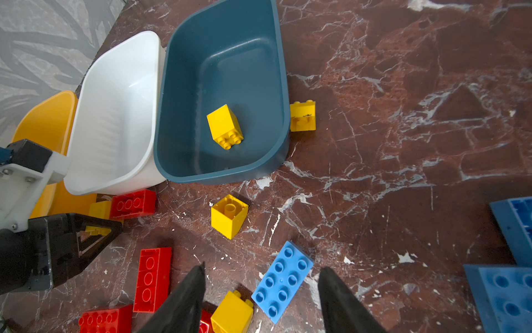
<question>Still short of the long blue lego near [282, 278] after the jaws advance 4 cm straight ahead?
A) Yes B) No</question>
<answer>A</answer>
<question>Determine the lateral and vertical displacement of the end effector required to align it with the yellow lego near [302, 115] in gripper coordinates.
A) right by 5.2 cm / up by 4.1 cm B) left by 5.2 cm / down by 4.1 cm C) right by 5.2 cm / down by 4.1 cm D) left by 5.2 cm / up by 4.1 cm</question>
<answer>A</answer>
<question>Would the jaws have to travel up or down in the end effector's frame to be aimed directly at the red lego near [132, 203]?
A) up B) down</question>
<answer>B</answer>
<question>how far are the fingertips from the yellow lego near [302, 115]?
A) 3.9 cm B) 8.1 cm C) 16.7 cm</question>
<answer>C</answer>
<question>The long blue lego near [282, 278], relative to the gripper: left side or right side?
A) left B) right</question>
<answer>B</answer>
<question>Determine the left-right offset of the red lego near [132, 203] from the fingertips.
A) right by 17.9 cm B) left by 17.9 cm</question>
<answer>B</answer>
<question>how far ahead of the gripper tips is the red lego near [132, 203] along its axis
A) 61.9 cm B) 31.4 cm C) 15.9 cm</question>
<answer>C</answer>
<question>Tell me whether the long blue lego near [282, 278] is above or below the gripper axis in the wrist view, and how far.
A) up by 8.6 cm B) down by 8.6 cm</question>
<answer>B</answer>
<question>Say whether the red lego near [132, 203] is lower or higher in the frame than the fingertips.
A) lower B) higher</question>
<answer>B</answer>
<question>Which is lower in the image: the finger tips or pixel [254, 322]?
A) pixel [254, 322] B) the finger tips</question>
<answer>A</answer>
